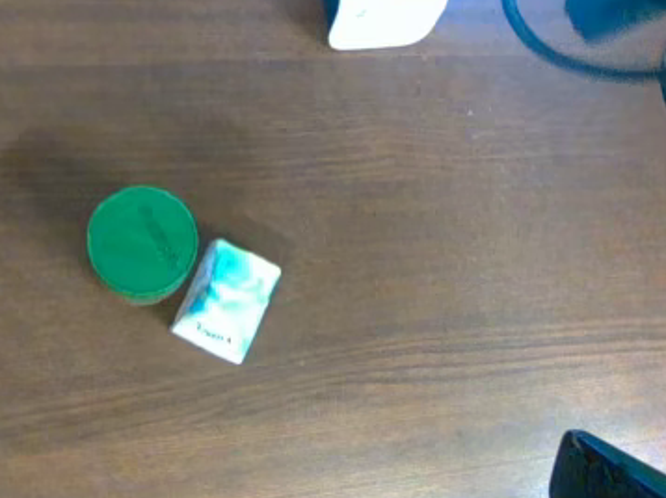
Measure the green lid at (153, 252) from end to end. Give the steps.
Actual span ≈ 6.8 cm
Edges: (102, 202), (183, 282)
Span in pixels = √((183 − 102)² + (282 − 202)²) = 114 px
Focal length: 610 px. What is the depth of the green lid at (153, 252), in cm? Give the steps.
Distance from the camera = focal length × actual span ÷ span in pixels = 610 × 6.8 ÷ 114 = 36.4 cm
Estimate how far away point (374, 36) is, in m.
0.491
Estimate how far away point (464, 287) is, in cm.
49.2
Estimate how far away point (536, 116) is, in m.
0.533
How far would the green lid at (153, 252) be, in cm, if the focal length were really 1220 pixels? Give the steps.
Distance from the camera = focal length × actual span ÷ span in pixels = 1220 × 6.8 ÷ 114 = 72.8 cm
